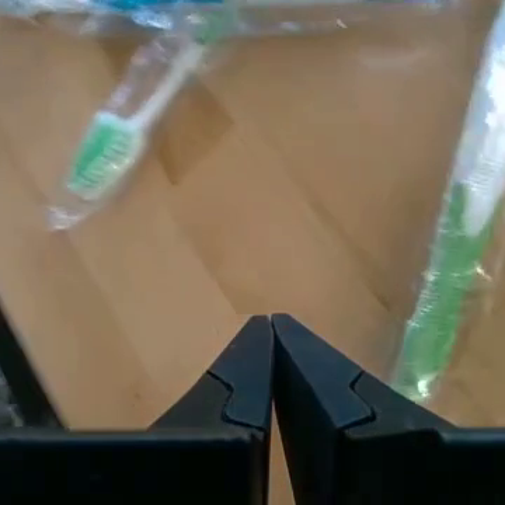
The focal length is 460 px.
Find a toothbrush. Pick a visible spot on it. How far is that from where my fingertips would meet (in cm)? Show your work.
Where the fingertips would meet: at (277, 330), depth ≈ 10.9 cm
Toothbrush: at (497, 118), depth ≈ 11.4 cm
Forward = object depth − fingertip depth = 11.4 − 10.9 = 0.5 cm
Right of the fingertips ≈ 5.6 cm
Down from the fingertips ≈ -5.2 cm
Total distance = √(forward² + right² + down²) = √(0.5² + 5.6² + (-5.2)²) = 7.7 cm
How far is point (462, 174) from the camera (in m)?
0.117
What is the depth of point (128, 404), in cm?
17.3
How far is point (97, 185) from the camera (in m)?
0.171
